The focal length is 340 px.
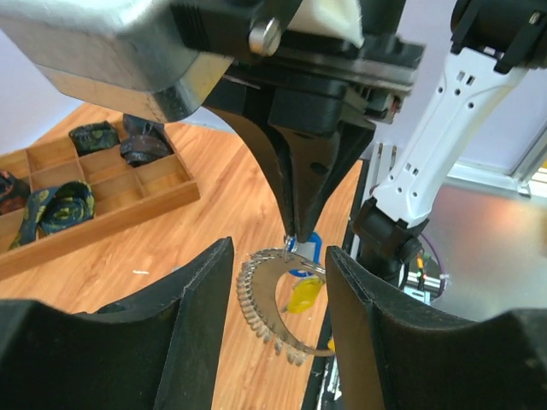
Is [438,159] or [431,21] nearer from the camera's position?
[438,159]

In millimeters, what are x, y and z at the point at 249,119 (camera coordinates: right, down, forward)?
(-10, -31, 117)

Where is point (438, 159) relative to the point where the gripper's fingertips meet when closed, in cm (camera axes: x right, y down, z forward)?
(17.5, -7.2, 21.5)

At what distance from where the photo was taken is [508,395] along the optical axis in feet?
0.114

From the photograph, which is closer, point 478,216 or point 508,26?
point 508,26

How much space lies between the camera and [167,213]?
0.607 m

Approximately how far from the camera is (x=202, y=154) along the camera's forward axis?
2.345 feet

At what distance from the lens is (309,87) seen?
10.2 cm

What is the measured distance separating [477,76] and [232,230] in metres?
0.417

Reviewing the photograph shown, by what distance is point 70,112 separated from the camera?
0.822 meters

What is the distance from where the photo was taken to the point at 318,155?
0.128m

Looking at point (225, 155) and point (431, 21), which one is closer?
point (431, 21)

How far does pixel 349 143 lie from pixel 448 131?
0.746 ft

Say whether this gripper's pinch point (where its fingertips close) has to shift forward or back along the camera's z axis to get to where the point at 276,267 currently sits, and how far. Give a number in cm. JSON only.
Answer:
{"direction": "forward", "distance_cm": 7.6}

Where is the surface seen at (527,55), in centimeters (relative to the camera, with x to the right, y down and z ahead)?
(21.3, -13.1, 28.2)

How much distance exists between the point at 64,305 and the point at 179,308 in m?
0.527

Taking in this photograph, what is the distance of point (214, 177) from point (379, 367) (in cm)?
62.9

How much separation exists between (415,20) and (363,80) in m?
0.573

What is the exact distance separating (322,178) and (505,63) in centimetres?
25.8

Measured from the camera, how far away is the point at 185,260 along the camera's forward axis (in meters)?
0.545

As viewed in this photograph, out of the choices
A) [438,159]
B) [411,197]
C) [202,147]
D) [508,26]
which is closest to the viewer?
[508,26]

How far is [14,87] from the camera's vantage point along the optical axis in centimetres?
68.6

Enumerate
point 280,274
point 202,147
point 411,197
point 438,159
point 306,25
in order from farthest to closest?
point 202,147 → point 411,197 → point 438,159 → point 280,274 → point 306,25

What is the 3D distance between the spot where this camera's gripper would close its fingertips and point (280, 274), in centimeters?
8.5

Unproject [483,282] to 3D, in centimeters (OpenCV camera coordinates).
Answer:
(32.5, 11.8, 52.5)

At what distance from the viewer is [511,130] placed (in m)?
0.623

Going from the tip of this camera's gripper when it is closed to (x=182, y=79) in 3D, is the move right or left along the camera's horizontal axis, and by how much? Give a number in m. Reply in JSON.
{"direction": "left", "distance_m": 0.018}
